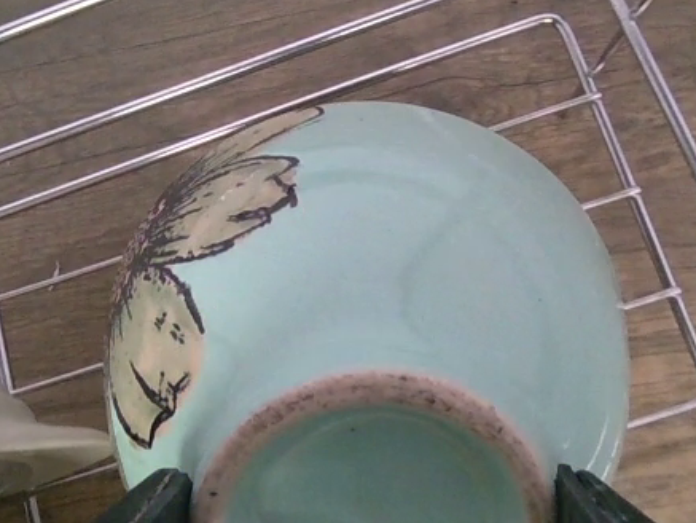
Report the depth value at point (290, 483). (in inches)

3.5

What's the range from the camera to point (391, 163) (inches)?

4.1

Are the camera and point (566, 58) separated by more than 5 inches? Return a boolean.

true

